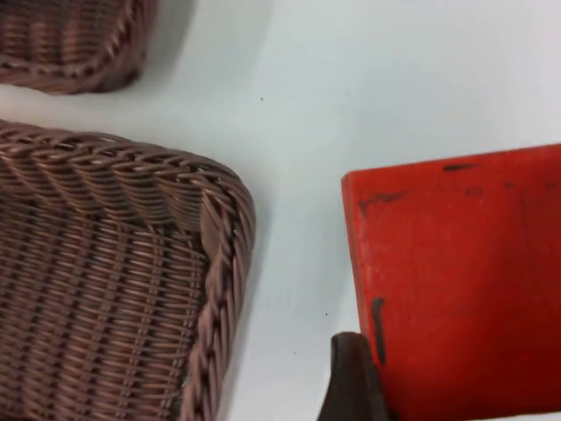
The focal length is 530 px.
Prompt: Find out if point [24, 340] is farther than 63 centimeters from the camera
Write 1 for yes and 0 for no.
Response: 0

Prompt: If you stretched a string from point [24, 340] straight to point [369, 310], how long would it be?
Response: 27.5 centimeters.

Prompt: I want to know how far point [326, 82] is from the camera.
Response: 33.5 centimeters.

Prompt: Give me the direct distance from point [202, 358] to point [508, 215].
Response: 17.8 centimeters.

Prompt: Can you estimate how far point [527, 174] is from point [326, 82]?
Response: 24.9 centimeters.

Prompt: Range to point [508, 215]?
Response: 9.9 centimeters.

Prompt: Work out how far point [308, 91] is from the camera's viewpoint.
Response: 33.6 centimeters.

